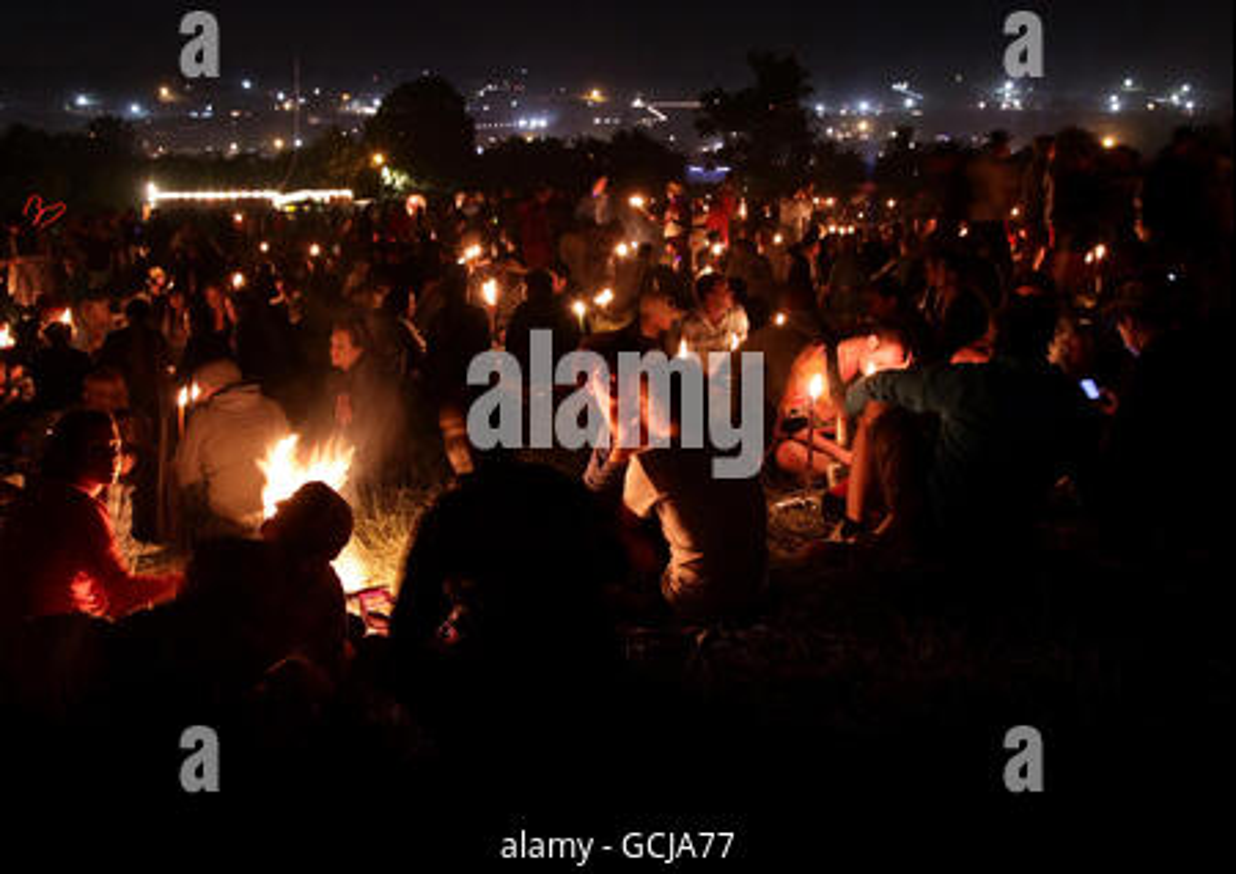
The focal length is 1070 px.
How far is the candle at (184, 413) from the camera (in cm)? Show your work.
Edges: (183, 385), (184, 435)
Real size ≈ 31.8 cm
Apparent size = √((184 − 183)² + (435 − 385)²) = 50 px
Depth = focal length × real size ÷ apparent size = 1070 × 31.8 ÷ 50 = 680.5 cm
